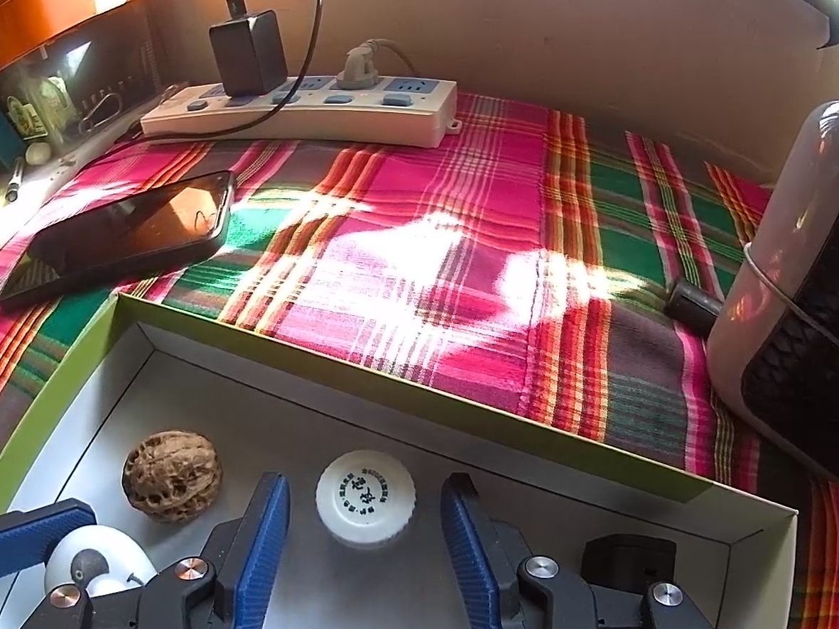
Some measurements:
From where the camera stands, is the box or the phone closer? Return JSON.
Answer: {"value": "box"}
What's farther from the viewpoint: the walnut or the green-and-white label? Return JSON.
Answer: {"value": "green-and-white label"}
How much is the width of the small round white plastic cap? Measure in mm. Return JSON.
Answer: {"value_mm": 26}
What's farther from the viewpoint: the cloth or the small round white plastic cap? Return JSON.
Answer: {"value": "cloth"}
